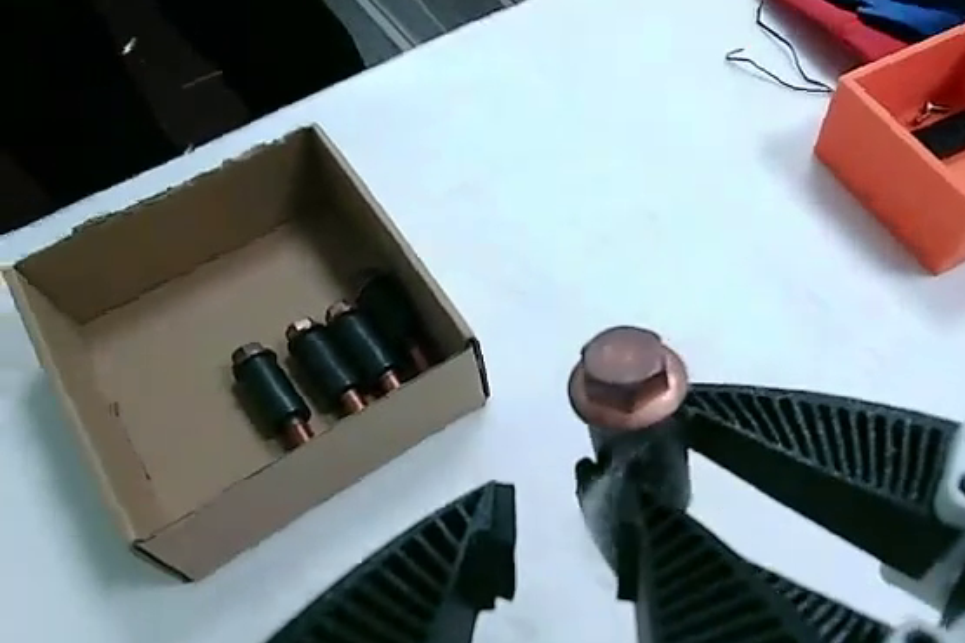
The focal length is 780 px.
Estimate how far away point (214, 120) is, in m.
1.22
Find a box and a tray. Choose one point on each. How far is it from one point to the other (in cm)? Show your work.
Box: pixel (122, 336), depth ≈ 40.1 cm
Tray: pixel (905, 172), depth ≈ 39.0 cm
Difference in the image plane ≈ 40.1 cm
Depth difference = 40.1 − 39.0 = 1.1 cm
Distance = √(difference in the image plane² + depth difference²) = √(40.1² + 1.1²) = 40.1 cm
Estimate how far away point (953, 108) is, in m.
0.45
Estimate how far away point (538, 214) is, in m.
0.43
